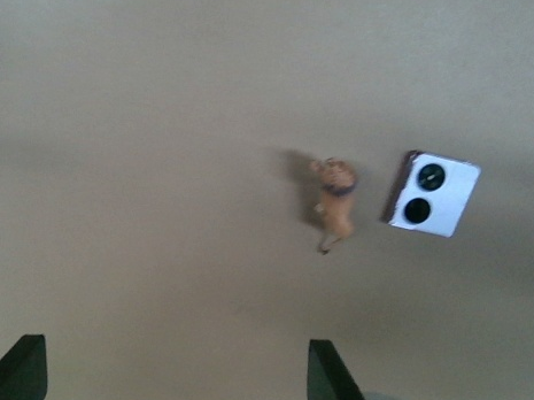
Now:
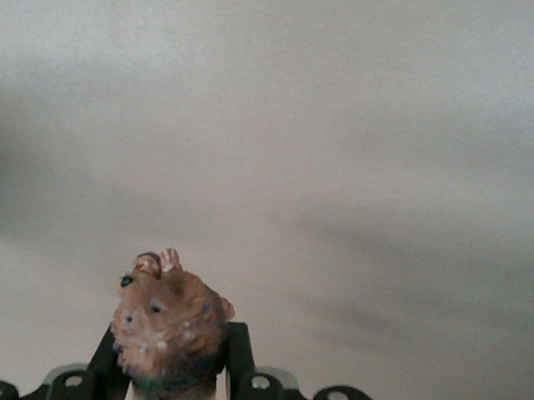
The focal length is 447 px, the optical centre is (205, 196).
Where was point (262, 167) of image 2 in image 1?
[149, 18]
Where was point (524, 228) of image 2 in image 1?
[303, 63]
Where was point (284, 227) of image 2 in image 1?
[162, 61]
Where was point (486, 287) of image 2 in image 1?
[283, 102]
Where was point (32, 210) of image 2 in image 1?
out of view
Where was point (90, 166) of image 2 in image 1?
[20, 12]
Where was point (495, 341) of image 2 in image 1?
[288, 137]
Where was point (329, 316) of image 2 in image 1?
[191, 125]
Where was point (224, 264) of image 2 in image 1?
[121, 90]
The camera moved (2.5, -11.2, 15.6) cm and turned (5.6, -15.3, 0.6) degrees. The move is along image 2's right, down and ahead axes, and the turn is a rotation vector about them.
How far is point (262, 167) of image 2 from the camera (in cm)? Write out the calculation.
Same point in image 1: (149, 18)
Lens distortion: small
Corrected for the turn = (149, 18) rotated by (-5.6, 15.3, -0.6) degrees = (267, 67)
Shift in y = 67 − 167 = -100 px
Pixels from centre = 67 − 196 = -129 px
Depth = (focal length × move down − pixels from centre × move ahead) / shift = (447 × (-11.2) − (-129) × 15.6) / (-100) = (-5006.4 − (-2012.4)) / (-100) = -2994 / (-100) = 29.9 cm
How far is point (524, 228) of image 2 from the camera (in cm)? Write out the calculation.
Same point in image 1: (303, 63)
Lens distortion: small
Corrected for the turn = (303, 63) rotated by (-5.6, 15.3, -0.6) degrees = (434, 97)
Shift in y = 97 − 228 = -131 px
Pixels from centre = 97 − 196 = -99 px
Depth = (focal length × move down − pixels from centre × move ahead) / shift = (447 × (-11.2) − (-99) × 15.6) / (-131) = (-5006.4 − (-1544.4)) / (-131) = -3462 / (-131) = 26.4 cm
